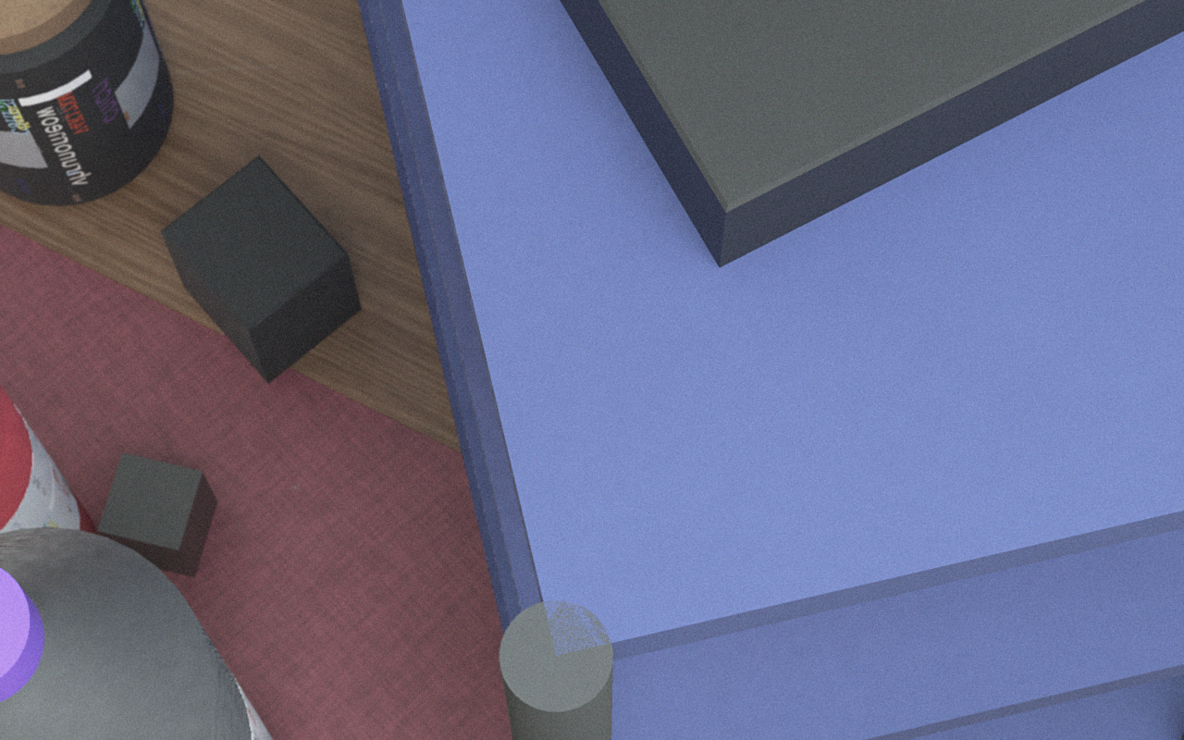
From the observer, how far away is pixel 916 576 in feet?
1.398

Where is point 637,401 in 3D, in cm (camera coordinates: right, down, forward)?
(0.8, 0.5, 43.3)

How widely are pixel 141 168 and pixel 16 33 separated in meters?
0.126

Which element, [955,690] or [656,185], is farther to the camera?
[955,690]

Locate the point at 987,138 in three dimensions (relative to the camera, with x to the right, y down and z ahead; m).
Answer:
(0.067, -0.040, 0.448)

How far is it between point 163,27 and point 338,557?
0.212m

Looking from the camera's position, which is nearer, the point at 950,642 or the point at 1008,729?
the point at 950,642

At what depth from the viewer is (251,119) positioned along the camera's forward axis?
3.120 ft

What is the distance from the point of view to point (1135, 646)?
22.46 inches

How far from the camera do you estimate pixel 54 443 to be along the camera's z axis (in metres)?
0.913

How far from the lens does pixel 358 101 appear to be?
0.953m

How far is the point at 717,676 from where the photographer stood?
1.865 feet

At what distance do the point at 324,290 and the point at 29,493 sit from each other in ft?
0.457

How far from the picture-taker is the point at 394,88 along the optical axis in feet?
2.549

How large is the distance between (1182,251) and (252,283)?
1.570 ft

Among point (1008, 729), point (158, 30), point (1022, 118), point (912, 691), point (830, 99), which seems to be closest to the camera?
point (830, 99)

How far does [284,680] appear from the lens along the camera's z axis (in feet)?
2.904
